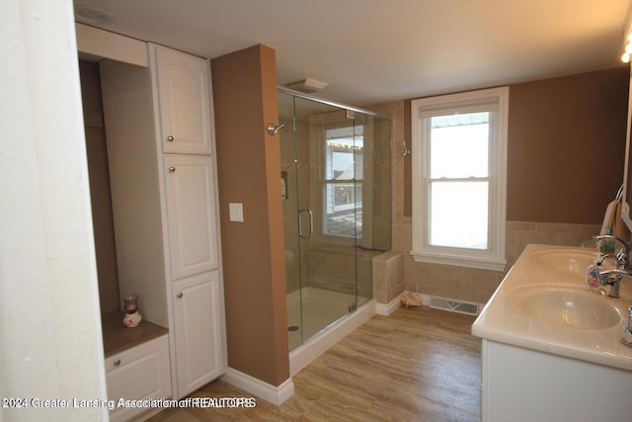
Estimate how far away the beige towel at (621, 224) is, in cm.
239.1
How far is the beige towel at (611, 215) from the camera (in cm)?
247.7
